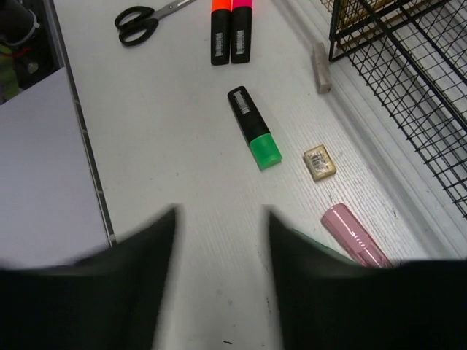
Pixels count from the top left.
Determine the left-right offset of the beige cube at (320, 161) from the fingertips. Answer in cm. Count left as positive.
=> -9.5
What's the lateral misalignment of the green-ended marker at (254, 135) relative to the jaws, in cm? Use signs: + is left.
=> -2.8
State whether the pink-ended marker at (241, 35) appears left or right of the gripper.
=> right
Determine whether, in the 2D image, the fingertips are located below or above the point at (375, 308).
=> above
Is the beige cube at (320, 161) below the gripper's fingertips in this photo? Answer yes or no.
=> no
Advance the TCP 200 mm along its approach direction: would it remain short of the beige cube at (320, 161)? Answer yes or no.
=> no
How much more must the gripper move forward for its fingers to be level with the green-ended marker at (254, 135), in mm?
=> 156
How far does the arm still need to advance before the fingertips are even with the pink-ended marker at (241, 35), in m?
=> 0.281
